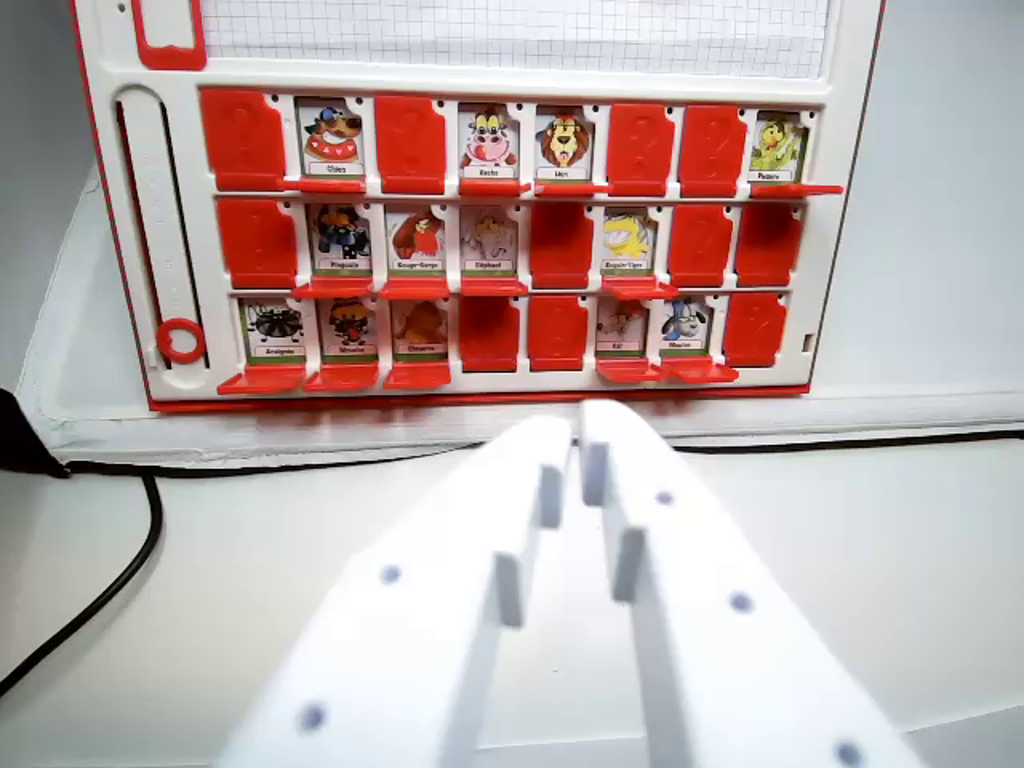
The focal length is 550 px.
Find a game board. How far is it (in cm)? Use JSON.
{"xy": [480, 208], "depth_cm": 24.3}
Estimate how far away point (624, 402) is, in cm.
27.9
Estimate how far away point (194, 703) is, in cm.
21.4
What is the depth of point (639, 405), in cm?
27.8
